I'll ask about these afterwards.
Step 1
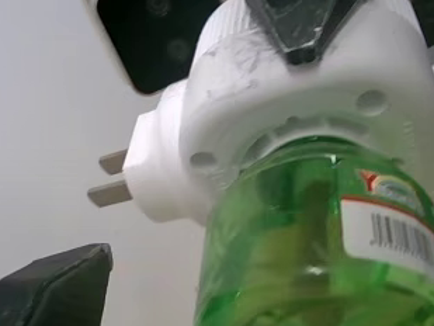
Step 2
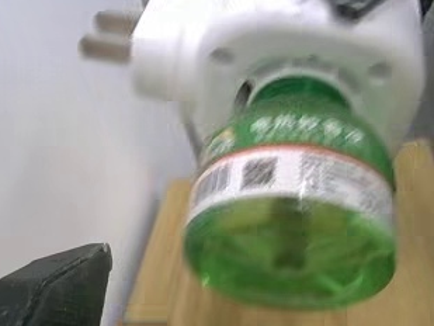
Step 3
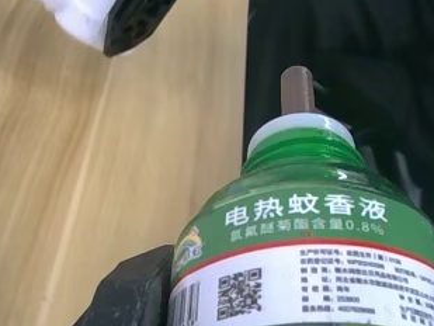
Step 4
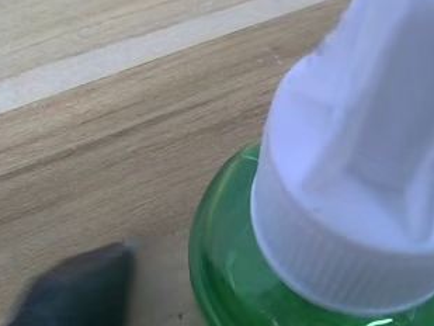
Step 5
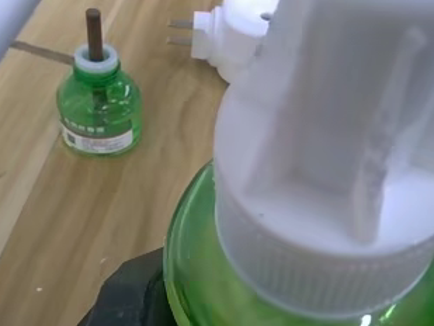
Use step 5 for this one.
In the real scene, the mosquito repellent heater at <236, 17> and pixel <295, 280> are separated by 29.5 centimeters, point to point.
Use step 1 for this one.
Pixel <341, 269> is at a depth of 7.5 centimeters.
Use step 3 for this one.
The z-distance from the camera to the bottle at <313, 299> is 6.2 centimeters.
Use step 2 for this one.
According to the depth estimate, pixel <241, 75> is 11.9 centimeters from the camera.
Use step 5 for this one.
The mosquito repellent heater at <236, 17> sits 33.7 centimeters from the camera.
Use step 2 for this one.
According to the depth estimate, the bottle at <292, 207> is 8.7 centimeters from the camera.
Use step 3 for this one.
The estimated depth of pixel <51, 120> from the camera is 35.9 centimeters.
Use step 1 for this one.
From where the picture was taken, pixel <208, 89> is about 10.4 centimeters away.
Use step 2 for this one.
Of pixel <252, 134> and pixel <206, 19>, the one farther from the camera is pixel <206, 19>.
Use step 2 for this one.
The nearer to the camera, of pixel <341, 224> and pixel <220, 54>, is pixel <341, 224>.
